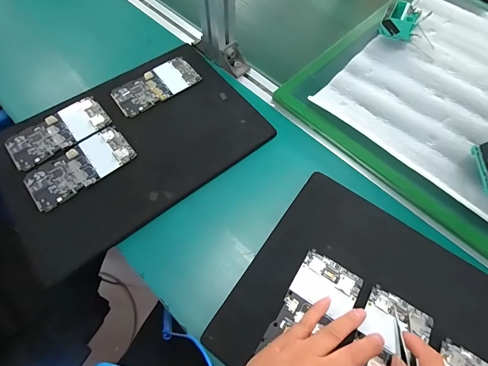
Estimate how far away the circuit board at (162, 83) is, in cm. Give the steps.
Opposite edges: (117, 106), (192, 66)
Physical span ~ 13.4 cm
Apparent span = sqrt((192 - 117)**2 + (106 - 66)**2) = 85 px
Focal length ~ 300 px
Depth = focal length * physical span / apparent span = 300 * 13.4 / 85 = 47.3 cm
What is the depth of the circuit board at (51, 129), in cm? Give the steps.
Opposite edges: (10, 158), (102, 107)
Physical span ~ 15.0 cm
Apparent span = sqrt((102 - 10)**2 + (158 - 107)**2) = 105 px
Depth = focal length * physical span / apparent span = 300 * 15.0 / 105 = 42.9 cm
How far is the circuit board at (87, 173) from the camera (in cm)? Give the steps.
Opposite edges: (30, 197), (125, 139)
Physical span ~ 15.0 cm
Apparent span = sqrt((125 - 30)**2 + (197 - 139)**2) = 111 px
Depth = focal length * physical span / apparent span = 300 * 15.0 / 111 = 40.5 cm
